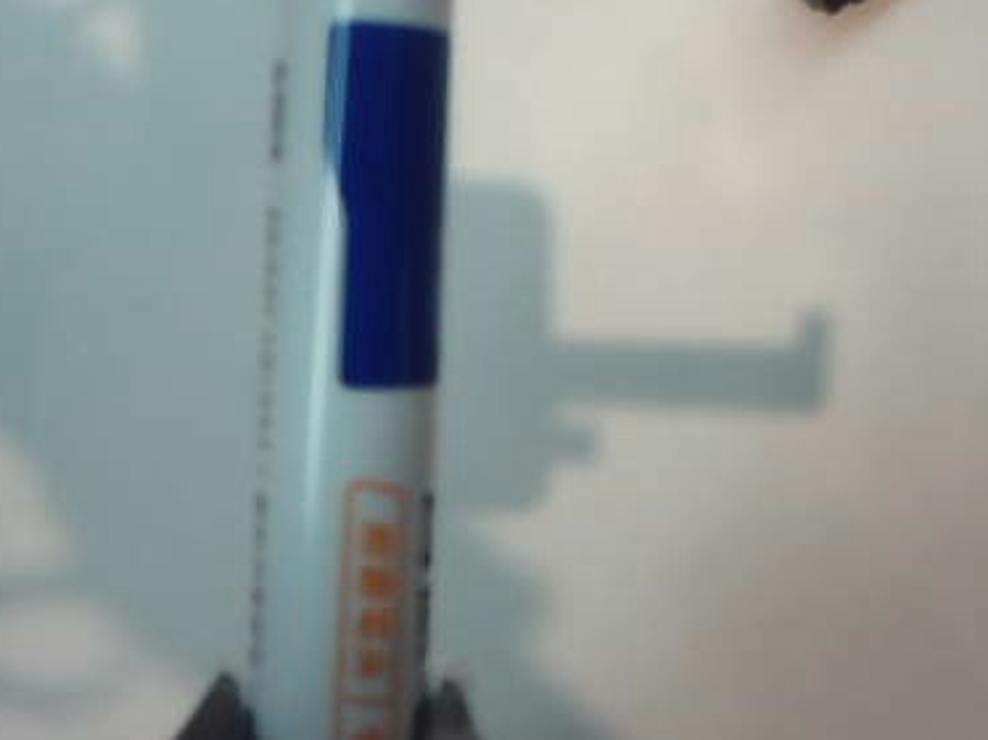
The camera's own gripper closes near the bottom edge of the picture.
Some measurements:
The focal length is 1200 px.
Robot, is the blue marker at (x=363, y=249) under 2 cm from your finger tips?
No
